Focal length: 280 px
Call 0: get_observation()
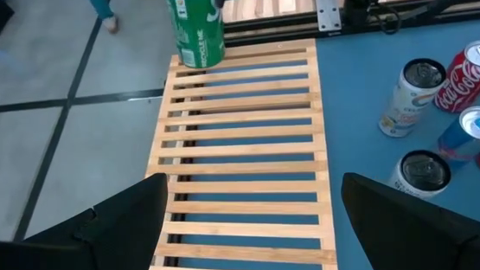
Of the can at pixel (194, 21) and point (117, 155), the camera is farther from point (117, 155).
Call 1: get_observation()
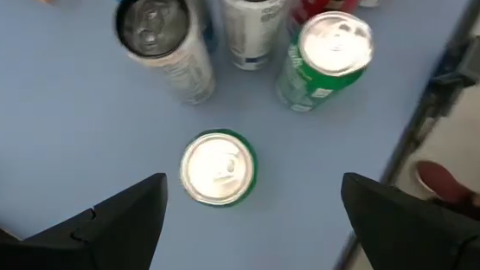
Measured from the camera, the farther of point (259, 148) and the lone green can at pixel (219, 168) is point (259, 148).
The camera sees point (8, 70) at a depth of 33.3 cm.
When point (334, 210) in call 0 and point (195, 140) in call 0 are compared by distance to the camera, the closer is point (195, 140) in call 0.
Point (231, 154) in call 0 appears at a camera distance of 39.2 cm.
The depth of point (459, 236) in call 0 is 6.2 cm.
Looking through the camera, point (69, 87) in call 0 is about 191.1 cm away.
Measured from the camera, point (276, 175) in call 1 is 33.7 cm away.
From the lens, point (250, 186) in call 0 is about 36.3 cm away.
